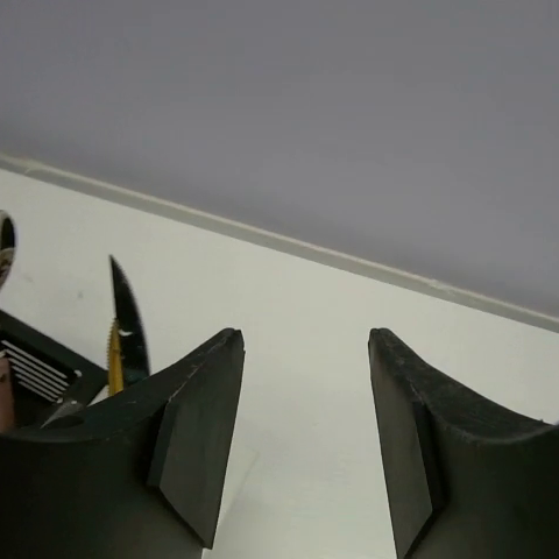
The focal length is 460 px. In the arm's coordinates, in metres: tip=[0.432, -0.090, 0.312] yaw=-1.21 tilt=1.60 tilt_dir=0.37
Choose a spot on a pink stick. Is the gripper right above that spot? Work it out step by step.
Pink stick: at (0, 395)
Spot straight below the gripper: (195, 538)
Gap right in the picture ~ -0.146 m
Gap up in the picture ~ 0.053 m
Picture right, in the arm's axes = (cos(yaw), sin(yaw)) = (cos(-1.21), sin(-1.21)) = (0.353, -0.936)
Picture up, in the arm's axes = (-sin(yaw), cos(yaw)) = (0.936, 0.353)
Move = gap right * picture right + gap up * picture up = -0.146 * (0.353, -0.936) + 0.053 * (0.936, 0.353) = (-0.002, 0.155) m
Goal = tip + move = (0.432, -0.090) + (-0.002, 0.155) = (0.430, 0.065) m
Length of the move = sqrt((-0.002)**2 + 0.155**2) = 0.155 m
Lined up (within 0.02 m)? 0.155 >= 0.02, so no
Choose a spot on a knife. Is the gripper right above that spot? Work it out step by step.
Knife: at (126, 320)
Spot straight below the gripper: (195, 538)
Gap right in the picture ~ -0.073 m
Gap up in the picture ~ 0.068 m
Picture right, in the arm's axes = (cos(yaw), sin(yaw)) = (cos(-1.21), sin(-1.21)) = (0.353, -0.936)
Picture up, in the arm's axes = (-sin(yaw), cos(yaw)) = (0.936, 0.353)
Move = gap right * picture right + gap up * picture up = -0.073 * (0.353, -0.936) + 0.068 * (0.936, 0.353) = (0.038, 0.092) m
Goal = tip + move = (0.432, -0.090) + (0.038, 0.092) = (0.470, 0.002) m
Length of the move = sqrt(0.038**2 + 0.092**2) = 0.100 m
Lined up (within 0.02 m)? 0.100 >= 0.02, so no
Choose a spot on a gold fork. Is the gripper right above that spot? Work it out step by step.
Gold fork: at (114, 354)
Spot straight below the gripper: (195, 538)
Gap right in the picture ~ -0.075 m
Gap up in the picture ~ 0.052 m
Picture right, in the arm's axes = (cos(yaw), sin(yaw)) = (cos(-1.21), sin(-1.21)) = (0.353, -0.936)
Picture up, in the arm's axes = (-sin(yaw), cos(yaw)) = (0.936, 0.353)
Move = gap right * picture right + gap up * picture up = -0.075 * (0.353, -0.936) + 0.052 * (0.936, 0.353) = (0.022, 0.089) m
Goal = tip + move = (0.432, -0.090) + (0.022, 0.089) = (0.454, -0.001) m
Length of the move = sqrt(0.022**2 + 0.089**2) = 0.092 m
Lined up (within 0.02 m)? 0.092 >= 0.02, so no
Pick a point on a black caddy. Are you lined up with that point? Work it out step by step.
Black caddy: at (28, 366)
Spot straight below the gripper: (195, 538)
Gap right in the picture ~ -0.138 m
Gap up in the picture ~ 0.078 m
Picture right, in the arm's axes = (cos(yaw), sin(yaw)) = (cos(-1.21), sin(-1.21)) = (0.353, -0.936)
Picture up, in the arm's axes = (-sin(yaw), cos(yaw)) = (0.936, 0.353)
Move = gap right * picture right + gap up * picture up = -0.138 * (0.353, -0.936) + 0.078 * (0.936, 0.353) = (0.024, 0.157) m
Goal = tip + move = (0.432, -0.090) + (0.024, 0.157) = (0.456, 0.067) m
Length of the move = sqrt(0.024**2 + 0.157**2) = 0.159 m
Lined up (within 0.02 m)? 0.159 >= 0.02, so no
